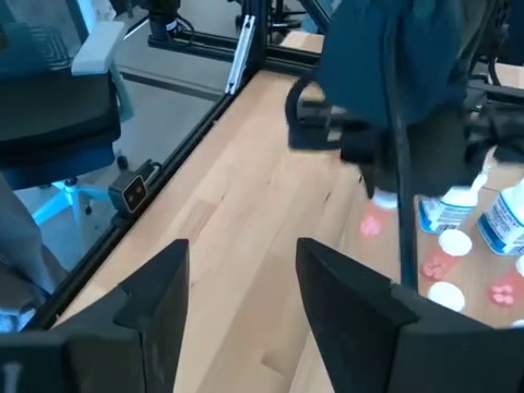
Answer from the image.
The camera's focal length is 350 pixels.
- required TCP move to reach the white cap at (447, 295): Right 18.6 cm, then down 13.0 cm, then forward 15.2 cm
